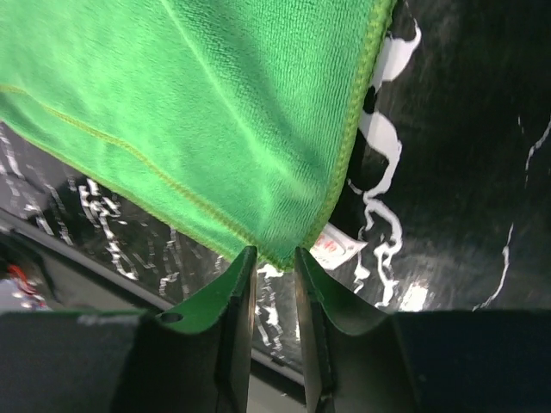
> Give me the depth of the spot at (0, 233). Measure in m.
0.417 m
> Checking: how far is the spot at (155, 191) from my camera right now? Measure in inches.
8.3 in
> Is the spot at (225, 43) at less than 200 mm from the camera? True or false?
true
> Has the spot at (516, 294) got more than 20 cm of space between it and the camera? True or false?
false
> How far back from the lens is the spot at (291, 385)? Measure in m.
0.254 m
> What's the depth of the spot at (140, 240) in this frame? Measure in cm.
26.1 cm
